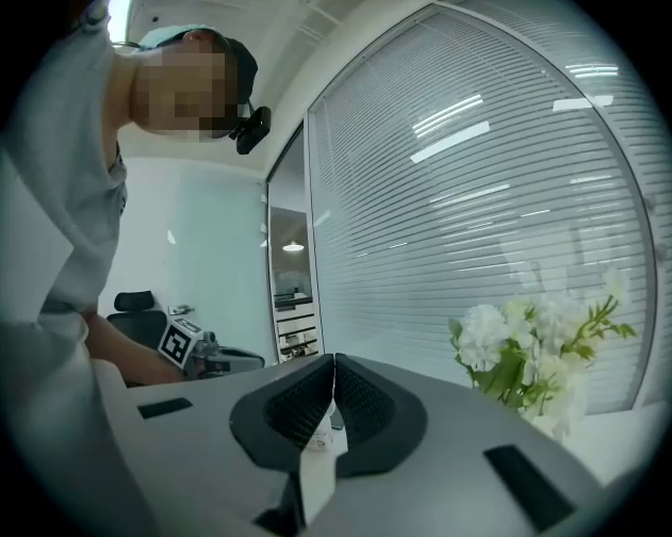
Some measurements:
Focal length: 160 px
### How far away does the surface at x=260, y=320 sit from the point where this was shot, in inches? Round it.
55 in or so.

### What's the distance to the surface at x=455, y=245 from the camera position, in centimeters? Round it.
The depth is 33 cm.

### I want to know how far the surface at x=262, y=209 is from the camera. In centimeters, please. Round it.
It's roughly 154 cm from the lens.

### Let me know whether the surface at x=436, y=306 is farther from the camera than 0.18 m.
yes

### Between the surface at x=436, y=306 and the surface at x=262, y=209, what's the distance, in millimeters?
approx 1709 mm

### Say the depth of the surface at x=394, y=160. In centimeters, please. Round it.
It's roughly 45 cm from the lens.

